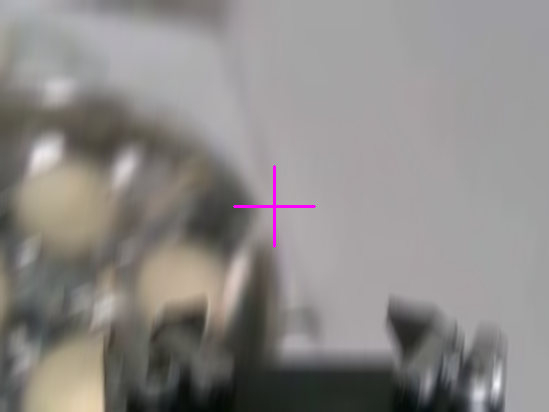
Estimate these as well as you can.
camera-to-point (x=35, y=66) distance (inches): 23
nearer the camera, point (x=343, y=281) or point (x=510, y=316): point (x=510, y=316)
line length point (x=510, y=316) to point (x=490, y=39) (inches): 10
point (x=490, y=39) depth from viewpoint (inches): 17
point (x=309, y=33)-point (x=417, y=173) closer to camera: point (x=417, y=173)
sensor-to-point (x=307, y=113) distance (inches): 27
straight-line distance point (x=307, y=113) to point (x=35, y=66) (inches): 14
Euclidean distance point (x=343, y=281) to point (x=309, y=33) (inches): 14
